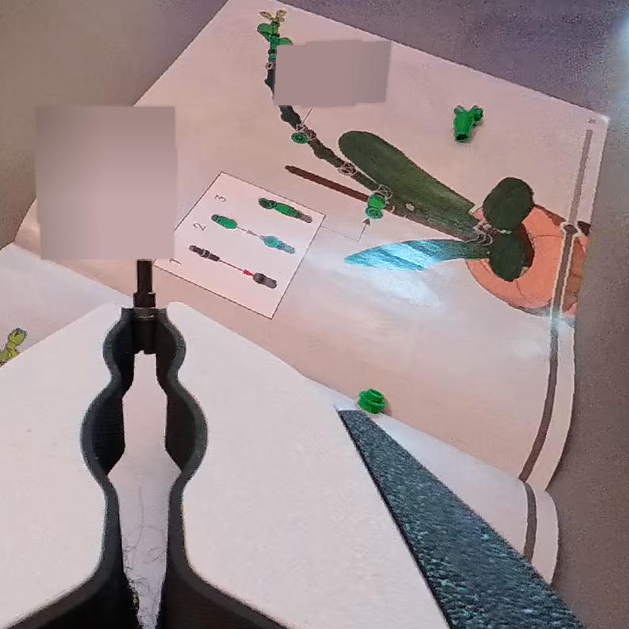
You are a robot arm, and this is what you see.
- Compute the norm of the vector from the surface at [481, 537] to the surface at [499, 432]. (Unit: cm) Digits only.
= 12.8
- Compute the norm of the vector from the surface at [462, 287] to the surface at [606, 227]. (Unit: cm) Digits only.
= 7.3
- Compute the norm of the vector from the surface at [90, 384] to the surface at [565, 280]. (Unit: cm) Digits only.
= 19.9
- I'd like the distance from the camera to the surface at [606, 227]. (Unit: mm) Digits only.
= 279
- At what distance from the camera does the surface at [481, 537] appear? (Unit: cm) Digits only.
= 8.2
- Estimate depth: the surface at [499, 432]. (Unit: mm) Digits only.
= 206
